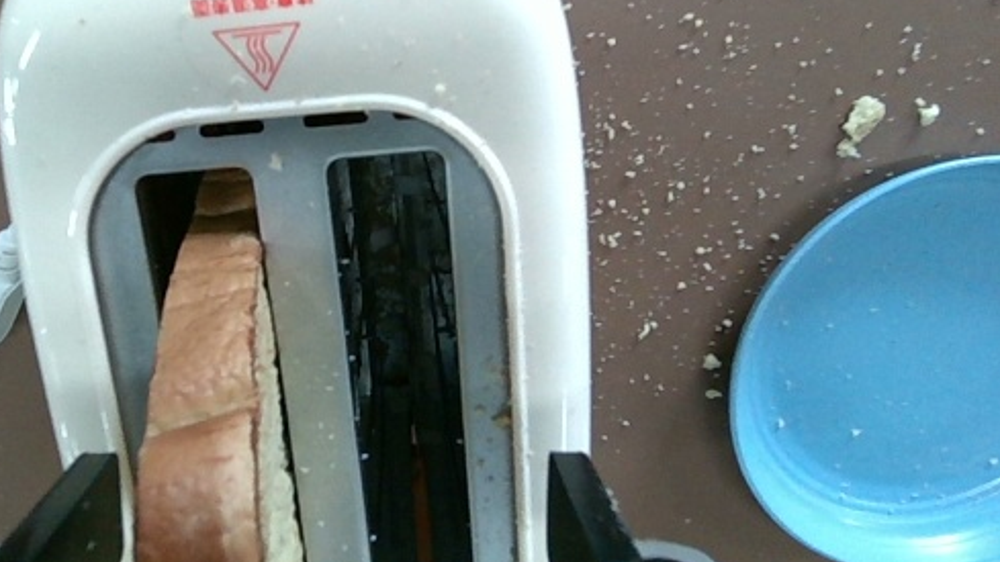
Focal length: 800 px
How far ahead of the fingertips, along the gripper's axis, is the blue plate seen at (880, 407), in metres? The blue plate seen at (880, 407): 0.191 metres.
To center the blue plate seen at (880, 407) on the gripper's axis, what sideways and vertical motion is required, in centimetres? You'd move 23.6 centimetres right and 6.0 centimetres down.
